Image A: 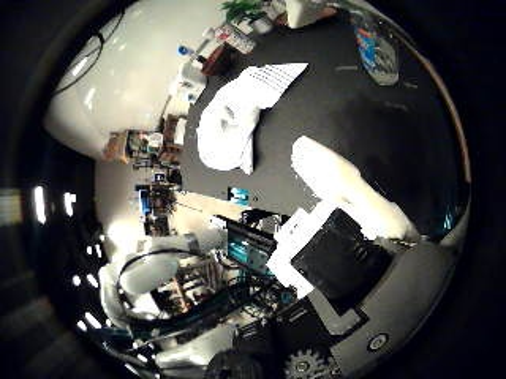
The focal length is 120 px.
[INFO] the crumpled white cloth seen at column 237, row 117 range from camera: 0.9 ft.
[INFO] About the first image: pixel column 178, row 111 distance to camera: 3.9 ft.
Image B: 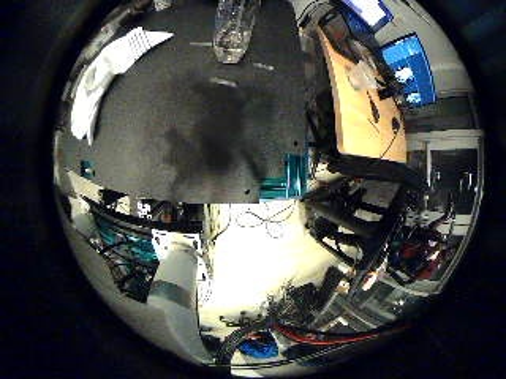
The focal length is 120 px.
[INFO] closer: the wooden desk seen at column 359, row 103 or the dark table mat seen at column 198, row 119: The dark table mat.
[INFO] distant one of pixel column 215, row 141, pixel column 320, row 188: Pixel column 320, row 188.
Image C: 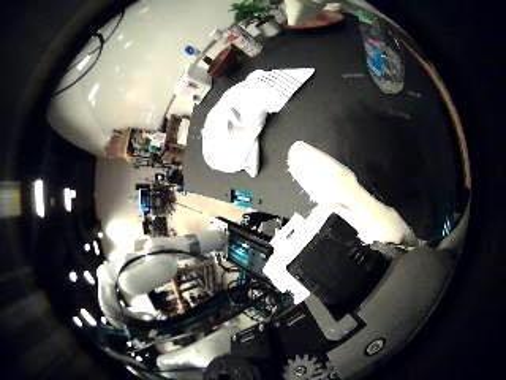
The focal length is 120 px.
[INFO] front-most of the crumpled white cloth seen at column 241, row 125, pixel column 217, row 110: The crumpled white cloth seen at column 241, row 125.
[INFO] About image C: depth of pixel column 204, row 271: 7.3 ft.
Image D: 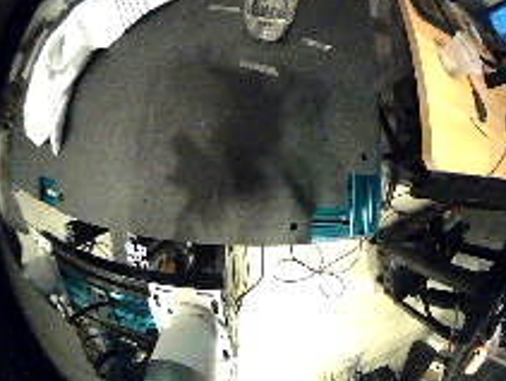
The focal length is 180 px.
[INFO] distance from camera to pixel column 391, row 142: 3.0 ft.
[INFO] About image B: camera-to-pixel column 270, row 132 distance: 0.7 ft.
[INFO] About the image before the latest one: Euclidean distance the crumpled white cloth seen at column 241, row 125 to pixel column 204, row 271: 9.8 ft.
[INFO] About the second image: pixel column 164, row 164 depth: 0.5 ft.
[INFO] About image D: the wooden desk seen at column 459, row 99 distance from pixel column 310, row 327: 5.0 ft.
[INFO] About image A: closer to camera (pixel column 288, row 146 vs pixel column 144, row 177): Pixel column 288, row 146.
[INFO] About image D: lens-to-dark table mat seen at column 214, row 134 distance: 0.7 ft.
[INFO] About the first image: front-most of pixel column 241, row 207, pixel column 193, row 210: Pixel column 241, row 207.
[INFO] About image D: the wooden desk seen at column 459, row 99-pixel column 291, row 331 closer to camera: The wooden desk seen at column 459, row 99.
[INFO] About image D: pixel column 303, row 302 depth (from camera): 3.6 ft.
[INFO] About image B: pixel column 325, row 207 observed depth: 2.7 ft.
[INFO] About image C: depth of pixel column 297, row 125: 0.8 ft.
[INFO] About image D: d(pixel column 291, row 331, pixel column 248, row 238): 4.4 ft.
